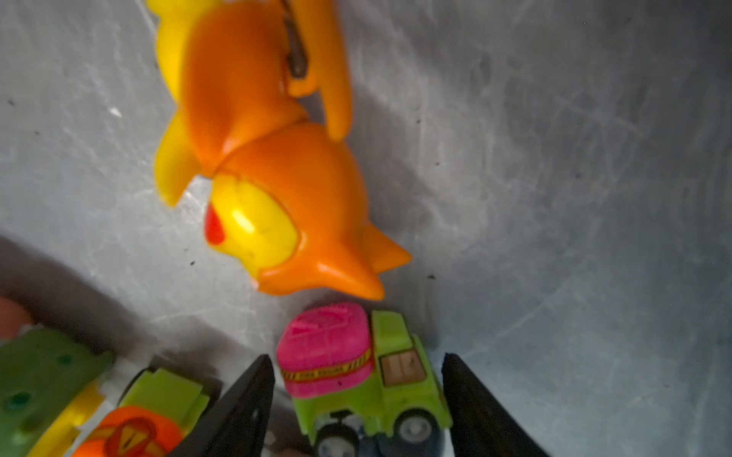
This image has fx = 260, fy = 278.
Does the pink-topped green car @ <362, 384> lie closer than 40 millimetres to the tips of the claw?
yes
